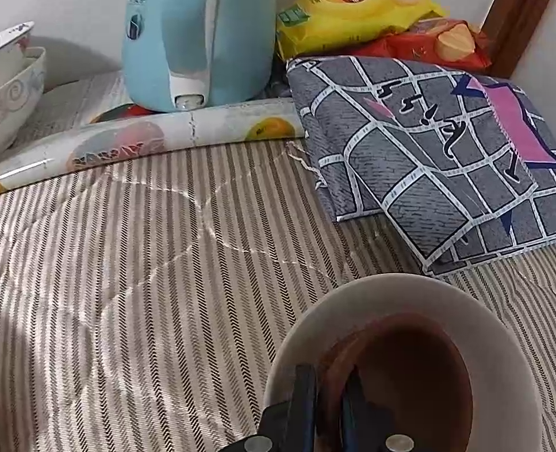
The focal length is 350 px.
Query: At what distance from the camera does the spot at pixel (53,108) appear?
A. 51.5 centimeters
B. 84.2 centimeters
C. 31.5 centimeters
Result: C. 31.5 centimeters
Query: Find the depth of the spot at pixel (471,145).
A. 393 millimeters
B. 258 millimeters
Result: B. 258 millimeters
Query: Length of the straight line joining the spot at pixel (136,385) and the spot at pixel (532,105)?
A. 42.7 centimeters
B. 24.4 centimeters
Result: A. 42.7 centimeters
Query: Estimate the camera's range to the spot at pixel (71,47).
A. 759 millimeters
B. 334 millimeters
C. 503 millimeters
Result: B. 334 millimeters
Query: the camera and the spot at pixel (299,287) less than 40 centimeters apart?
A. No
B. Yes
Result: B. Yes
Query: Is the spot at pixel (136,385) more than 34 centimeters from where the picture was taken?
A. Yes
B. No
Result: B. No
